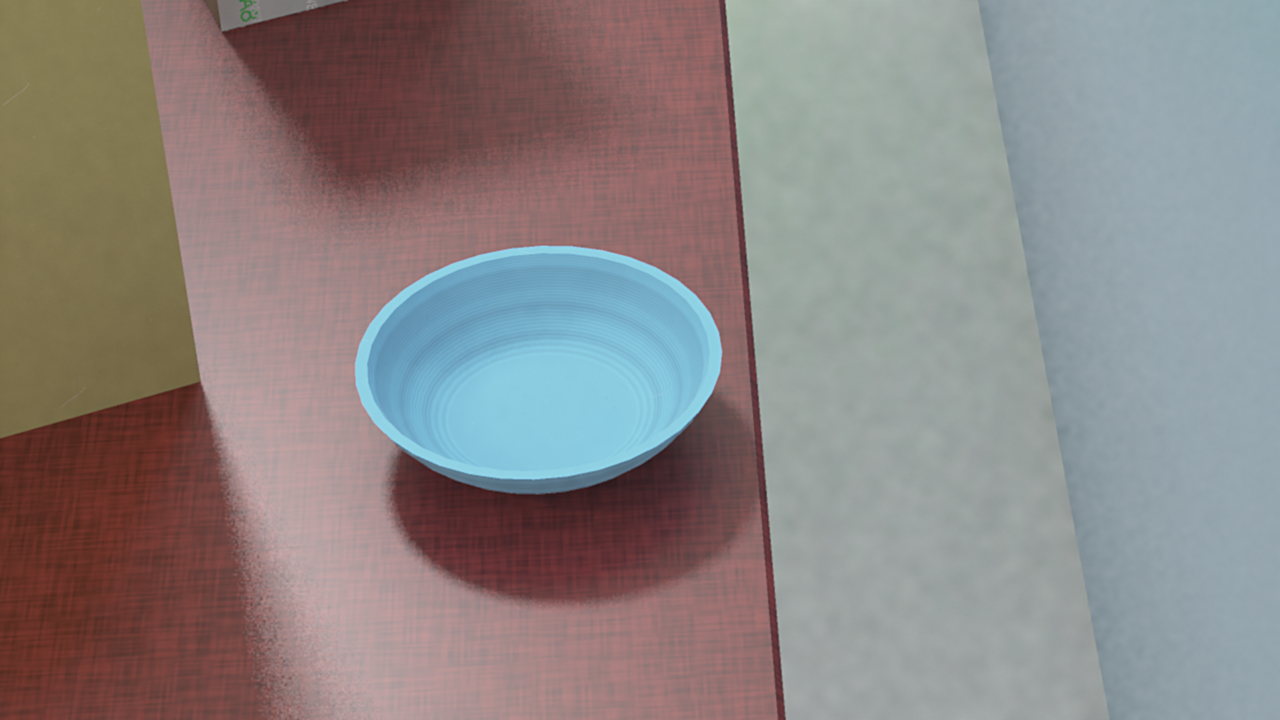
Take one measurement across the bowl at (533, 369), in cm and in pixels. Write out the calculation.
Actual size ≈ 9.1 cm
Endpoints: (357, 386), (721, 353)
Size in pixels = √((721 - 357)² + (386 - 353)²) = 365 px
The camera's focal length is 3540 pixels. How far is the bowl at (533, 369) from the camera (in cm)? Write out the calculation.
Depth = focal length · actual size / size in pixels = 3540 · 9.1 / 365 = 88.3 cm
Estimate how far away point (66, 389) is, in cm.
91.1
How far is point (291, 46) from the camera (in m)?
1.045
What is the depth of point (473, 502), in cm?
88.5
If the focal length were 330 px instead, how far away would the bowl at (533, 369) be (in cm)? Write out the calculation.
Depth = focal length · actual size / size in pixels = 330 · 9.1 / 365 = 8.2 cm
